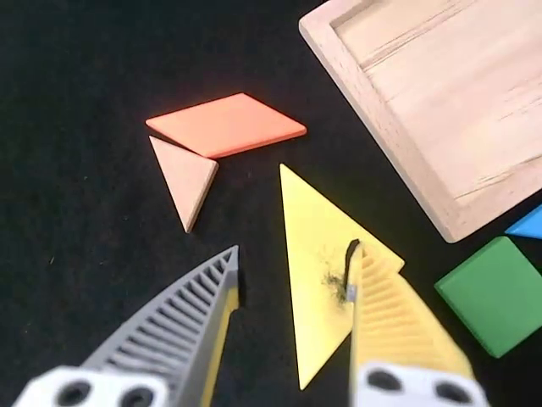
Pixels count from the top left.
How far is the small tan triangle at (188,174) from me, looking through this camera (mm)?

Approx. 176 mm

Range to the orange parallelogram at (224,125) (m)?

Approx. 0.180 m

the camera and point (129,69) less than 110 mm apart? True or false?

False

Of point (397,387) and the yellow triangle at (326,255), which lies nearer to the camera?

Point (397,387)

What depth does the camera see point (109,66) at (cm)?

Approx. 19.4 cm

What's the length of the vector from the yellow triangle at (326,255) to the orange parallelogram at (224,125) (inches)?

Approx. 3.0 in

